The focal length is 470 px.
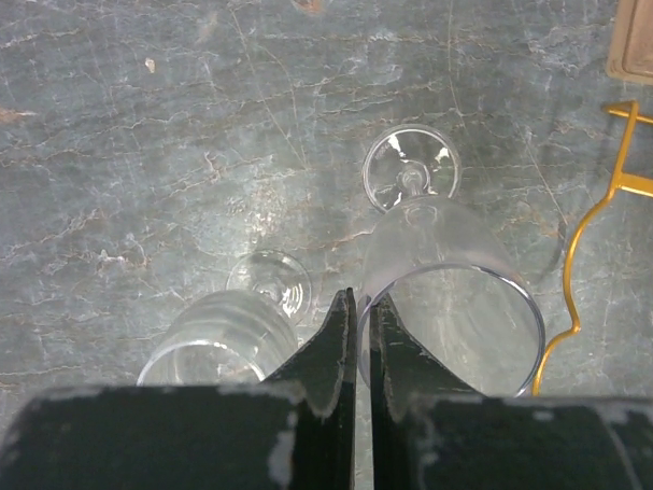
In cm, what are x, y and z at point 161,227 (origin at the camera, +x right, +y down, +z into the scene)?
(-12.6, -1.4, 37.5)

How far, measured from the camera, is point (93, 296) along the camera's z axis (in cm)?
38.7

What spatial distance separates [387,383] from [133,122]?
1.129ft

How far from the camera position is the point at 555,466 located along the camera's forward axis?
2.9 cm

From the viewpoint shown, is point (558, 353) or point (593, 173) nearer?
point (593, 173)

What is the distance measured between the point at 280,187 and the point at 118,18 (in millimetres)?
166

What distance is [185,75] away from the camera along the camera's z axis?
356 mm

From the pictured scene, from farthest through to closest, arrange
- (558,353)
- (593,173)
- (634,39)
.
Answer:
(558,353), (593,173), (634,39)

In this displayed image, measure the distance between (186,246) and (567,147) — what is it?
312 mm

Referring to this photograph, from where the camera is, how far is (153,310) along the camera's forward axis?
1.269 feet

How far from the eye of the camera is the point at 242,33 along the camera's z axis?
13.74 inches

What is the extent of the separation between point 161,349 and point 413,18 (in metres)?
0.288

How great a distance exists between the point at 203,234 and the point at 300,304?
94 mm

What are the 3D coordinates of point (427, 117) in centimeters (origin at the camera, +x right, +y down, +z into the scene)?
(7.9, -9.8, 35.4)

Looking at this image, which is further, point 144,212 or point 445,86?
point 144,212

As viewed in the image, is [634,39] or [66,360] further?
[66,360]

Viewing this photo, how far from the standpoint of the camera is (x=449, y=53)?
345mm

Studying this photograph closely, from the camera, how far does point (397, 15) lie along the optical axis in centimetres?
34.2

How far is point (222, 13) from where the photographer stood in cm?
34.7

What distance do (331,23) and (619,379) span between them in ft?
1.251

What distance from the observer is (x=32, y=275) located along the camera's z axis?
38.5 centimetres

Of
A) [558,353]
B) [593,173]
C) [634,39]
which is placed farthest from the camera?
[558,353]

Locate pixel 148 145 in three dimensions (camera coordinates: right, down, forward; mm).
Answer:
(-133, -75, 365)
